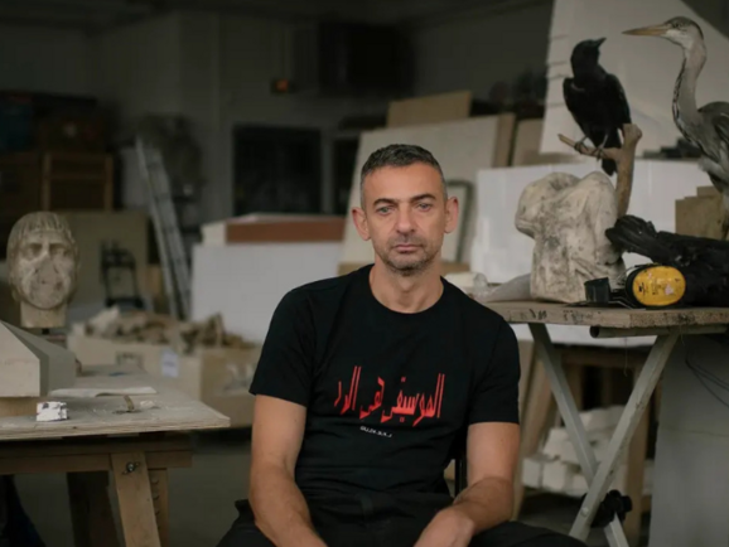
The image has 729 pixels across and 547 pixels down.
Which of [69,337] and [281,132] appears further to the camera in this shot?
[281,132]

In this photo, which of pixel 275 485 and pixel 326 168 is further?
pixel 326 168

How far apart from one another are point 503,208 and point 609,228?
1.79 m

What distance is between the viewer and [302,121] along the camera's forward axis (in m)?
11.1

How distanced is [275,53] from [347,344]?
911 cm

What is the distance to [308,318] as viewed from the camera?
2.15 metres

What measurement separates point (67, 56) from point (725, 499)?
10.0 m

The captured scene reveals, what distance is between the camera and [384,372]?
6.97 feet

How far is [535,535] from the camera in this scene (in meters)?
1.99

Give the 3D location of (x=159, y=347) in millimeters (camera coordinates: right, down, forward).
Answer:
(-1103, 398, 6320)

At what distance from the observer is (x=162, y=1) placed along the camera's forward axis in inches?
409

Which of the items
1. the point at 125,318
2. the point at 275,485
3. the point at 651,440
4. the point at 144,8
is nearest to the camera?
the point at 275,485

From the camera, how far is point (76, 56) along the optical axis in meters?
11.7

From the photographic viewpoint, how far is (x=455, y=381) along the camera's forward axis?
2.13m

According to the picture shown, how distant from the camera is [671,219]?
418 cm

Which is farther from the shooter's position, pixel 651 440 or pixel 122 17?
pixel 122 17

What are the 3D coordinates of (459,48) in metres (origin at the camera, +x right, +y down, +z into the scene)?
(0.84, -1.99, 10.39)

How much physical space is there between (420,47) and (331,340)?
9.06 m

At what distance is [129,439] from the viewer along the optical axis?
7.90 feet

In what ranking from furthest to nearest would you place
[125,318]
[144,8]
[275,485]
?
[144,8], [125,318], [275,485]

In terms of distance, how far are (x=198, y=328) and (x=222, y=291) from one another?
0.88 meters

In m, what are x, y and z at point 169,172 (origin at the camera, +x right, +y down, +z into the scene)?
(-1.67, -0.87, 10.09)

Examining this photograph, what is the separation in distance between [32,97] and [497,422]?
9356 mm
